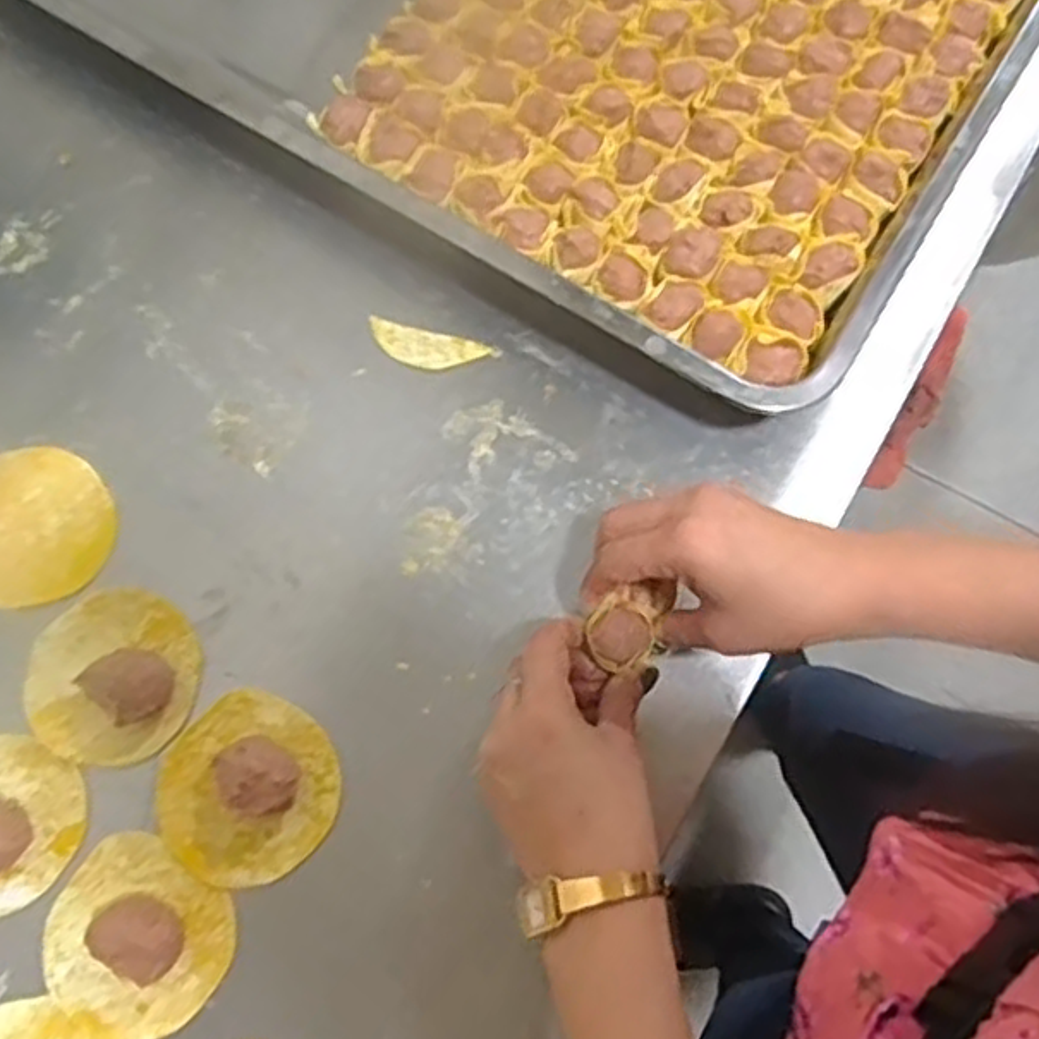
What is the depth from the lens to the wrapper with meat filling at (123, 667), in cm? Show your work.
Opposite edges: (24, 678), (201, 678)
Physical span across the view: about 8.4 cm
Span in the image = 201 - 24 = 177 px
Focal length: about 990 px
Distance from the camera = focal length * physical span / span in the image = 990 * 8.4 / 177 = 47.0 cm
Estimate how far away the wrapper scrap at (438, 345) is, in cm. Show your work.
Opposite edges: (368, 323), (496, 355)
Physical span across the view: about 7.0 cm
Span in the image = sqrt((496 - 368)^2 + (355 - 323)^2) = 132 px
Distance from the camera = focal length * physical span / span in the image = 990 * 7.0 / 132 = 52.5 cm
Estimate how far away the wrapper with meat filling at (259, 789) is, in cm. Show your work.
Opposite edges: (248, 689), (248, 889)
Physical span across the view: about 9.2 cm
Span in the image = 889 - 689 = 200 px
Distance from the camera = focal length * physical span / span in the image = 990 * 9.2 / 200 = 45.5 cm
